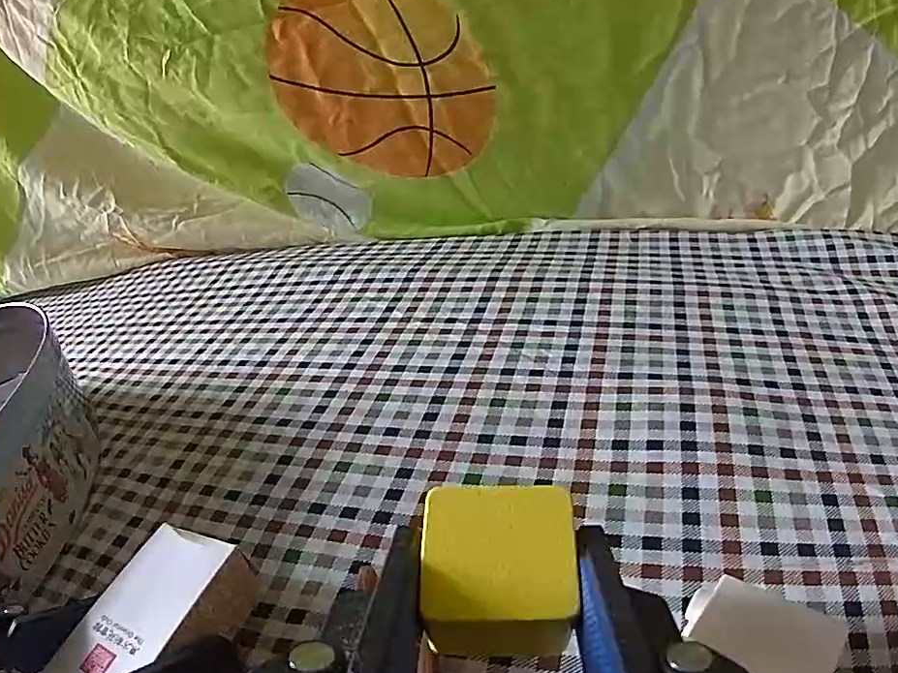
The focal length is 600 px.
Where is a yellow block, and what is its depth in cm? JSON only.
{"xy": [498, 566], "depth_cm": 10.5}
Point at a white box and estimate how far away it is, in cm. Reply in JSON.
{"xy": [149, 620], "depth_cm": 14.2}
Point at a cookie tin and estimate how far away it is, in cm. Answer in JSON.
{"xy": [4, 470], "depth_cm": 17.3}
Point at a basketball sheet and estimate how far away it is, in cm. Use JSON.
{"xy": [391, 73], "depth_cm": 34.8}
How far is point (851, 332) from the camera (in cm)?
28.3
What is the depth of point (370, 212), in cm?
43.0
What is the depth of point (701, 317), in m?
0.31
